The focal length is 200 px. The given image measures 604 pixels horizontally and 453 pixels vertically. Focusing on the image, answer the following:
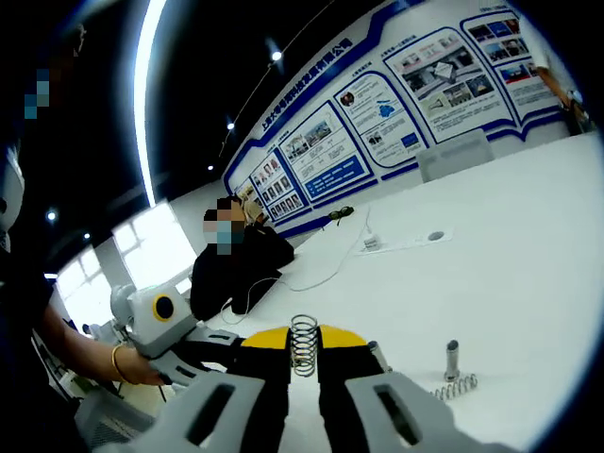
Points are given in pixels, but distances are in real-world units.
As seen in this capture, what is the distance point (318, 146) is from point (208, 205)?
3.308 m

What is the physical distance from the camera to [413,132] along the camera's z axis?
5.279 feet

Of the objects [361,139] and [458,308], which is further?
[361,139]

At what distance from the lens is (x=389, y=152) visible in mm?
1913

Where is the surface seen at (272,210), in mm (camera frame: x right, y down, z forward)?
(-660, -447, 3890)

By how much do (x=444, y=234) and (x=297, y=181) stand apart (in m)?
2.854

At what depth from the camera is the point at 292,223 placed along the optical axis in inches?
145.29

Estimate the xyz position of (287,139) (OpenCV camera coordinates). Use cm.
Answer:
(-27.3, -141.7, 274.1)

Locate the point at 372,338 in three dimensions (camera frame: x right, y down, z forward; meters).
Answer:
(0.092, 0.145, 0.236)

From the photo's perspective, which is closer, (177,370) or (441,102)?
(177,370)

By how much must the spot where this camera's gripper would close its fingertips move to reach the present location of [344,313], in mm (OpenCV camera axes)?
(65, 79, 198)

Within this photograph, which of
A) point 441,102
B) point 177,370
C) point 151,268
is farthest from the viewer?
point 151,268

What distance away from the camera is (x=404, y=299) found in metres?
0.273

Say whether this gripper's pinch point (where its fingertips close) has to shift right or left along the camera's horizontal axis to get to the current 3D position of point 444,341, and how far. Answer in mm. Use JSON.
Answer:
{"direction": "right", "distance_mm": 155}

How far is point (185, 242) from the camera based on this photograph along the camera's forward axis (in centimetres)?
403.6

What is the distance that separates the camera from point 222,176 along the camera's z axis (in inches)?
183.16

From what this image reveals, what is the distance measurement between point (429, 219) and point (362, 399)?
0.544m

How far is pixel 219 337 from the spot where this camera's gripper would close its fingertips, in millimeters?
115

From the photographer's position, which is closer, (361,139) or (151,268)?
(361,139)

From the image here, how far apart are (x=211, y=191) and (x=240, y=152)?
4.990ft

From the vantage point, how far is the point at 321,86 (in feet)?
6.374

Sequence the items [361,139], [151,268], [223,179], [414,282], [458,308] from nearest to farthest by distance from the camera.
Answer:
[458,308] < [414,282] < [361,139] < [151,268] < [223,179]

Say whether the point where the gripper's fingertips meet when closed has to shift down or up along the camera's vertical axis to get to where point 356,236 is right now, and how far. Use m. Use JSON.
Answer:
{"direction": "up", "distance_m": 0.051}

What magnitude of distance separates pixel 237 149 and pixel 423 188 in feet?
12.423

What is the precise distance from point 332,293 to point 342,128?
2232 millimetres

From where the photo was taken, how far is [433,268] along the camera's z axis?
292 millimetres

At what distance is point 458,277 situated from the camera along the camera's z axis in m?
0.233
